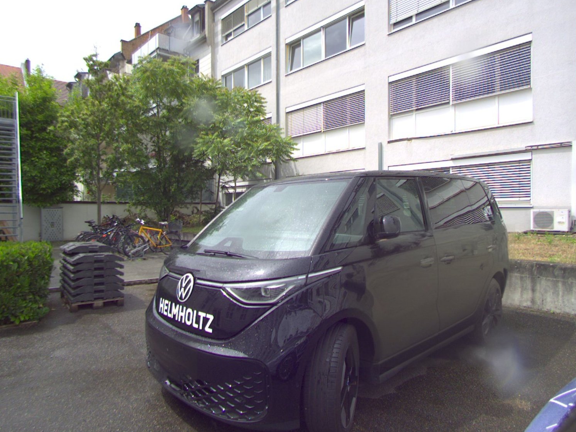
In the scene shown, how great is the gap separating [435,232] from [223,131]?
11.7 metres

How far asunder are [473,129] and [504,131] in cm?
81

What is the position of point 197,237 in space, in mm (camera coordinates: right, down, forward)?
(-909, 209, 3782)

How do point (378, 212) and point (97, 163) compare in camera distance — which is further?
point (97, 163)

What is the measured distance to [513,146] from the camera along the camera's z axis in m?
11.1

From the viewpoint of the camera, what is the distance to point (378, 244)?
10.2 feet

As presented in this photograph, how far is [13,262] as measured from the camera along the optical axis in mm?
4877

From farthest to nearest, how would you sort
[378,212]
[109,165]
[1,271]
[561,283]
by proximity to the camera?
[109,165]
[561,283]
[1,271]
[378,212]

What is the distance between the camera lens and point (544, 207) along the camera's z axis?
34.0 feet

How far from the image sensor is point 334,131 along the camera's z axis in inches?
622

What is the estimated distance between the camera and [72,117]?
1232cm

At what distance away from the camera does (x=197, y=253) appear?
10.9 feet

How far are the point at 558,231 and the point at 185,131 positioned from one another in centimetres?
1192

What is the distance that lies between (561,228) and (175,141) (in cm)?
1220

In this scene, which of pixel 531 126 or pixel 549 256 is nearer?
pixel 549 256

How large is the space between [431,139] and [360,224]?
8.56m

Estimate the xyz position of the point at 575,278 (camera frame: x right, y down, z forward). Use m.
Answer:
(3.90, 0.82, 5.62)

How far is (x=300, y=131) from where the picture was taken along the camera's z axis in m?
17.0

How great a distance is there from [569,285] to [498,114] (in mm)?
7178

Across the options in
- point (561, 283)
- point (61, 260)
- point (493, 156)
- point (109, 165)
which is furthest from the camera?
point (109, 165)

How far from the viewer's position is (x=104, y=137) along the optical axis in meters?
13.4

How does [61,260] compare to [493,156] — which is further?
[493,156]

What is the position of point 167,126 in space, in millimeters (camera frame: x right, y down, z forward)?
(-4674, -3348, 14492)
